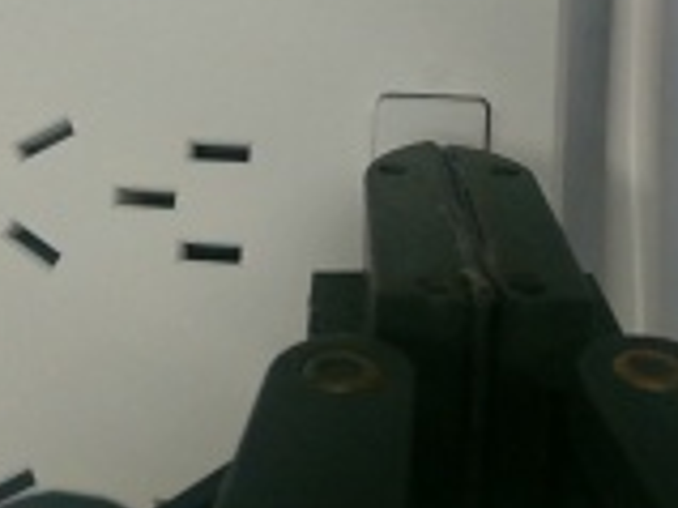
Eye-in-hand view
Depth estimate for the spot at x=637, y=364, please.
a) 0.126 m
b) 0.072 m
c) 0.219 m
d) 0.042 m
b
What's the camera's distance to the spot at x=125, y=352?
a) 0.117 m
b) 0.256 m
a
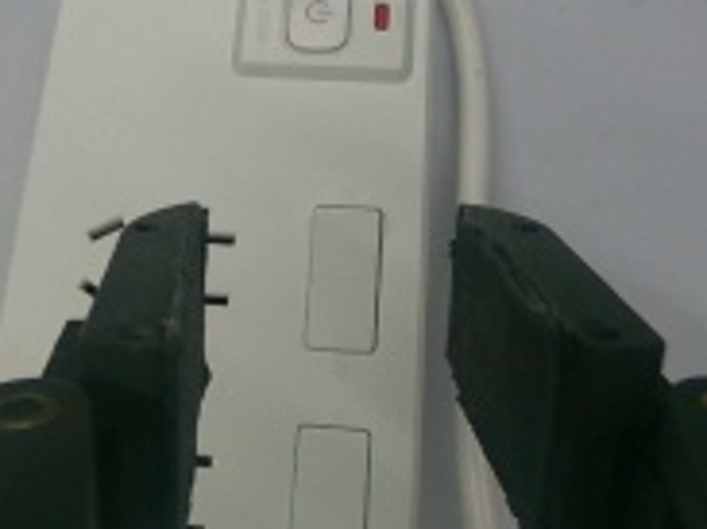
Depth estimate for the spot at x=484, y=125, please.
a) 0.048 m
b) 0.097 m
c) 0.024 m
d) 0.196 m
d
What's the camera's distance to the spot at x=357, y=395?
a) 0.113 m
b) 0.078 m
c) 0.163 m
c
